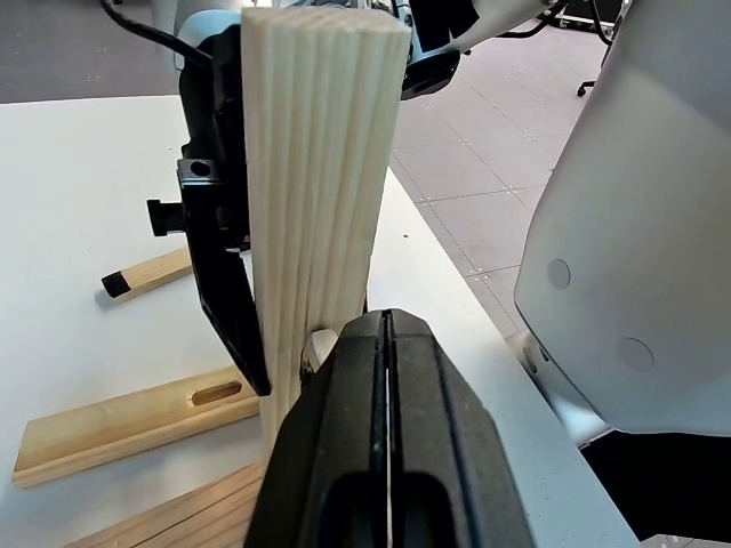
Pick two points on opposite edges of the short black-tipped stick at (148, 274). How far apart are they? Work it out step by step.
Real size ~ 2.2 cm
Opposite edges: (144, 262), (154, 287)
Apparent size = sqrt((154 - 144)**2 + (287 - 262)**2) = 27 px
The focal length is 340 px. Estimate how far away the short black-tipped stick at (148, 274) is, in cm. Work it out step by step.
Depth = focal length * real size / apparent size = 340 * 2.2 / 27 = 27.7 cm
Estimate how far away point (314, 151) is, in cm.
9.5
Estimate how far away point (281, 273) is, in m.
0.115
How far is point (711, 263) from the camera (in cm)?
15.6
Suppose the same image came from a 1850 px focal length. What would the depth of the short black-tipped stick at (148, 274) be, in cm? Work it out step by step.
Depth = focal length * real size / apparent size = 1850 * 2.2 / 27 = 150.7 cm
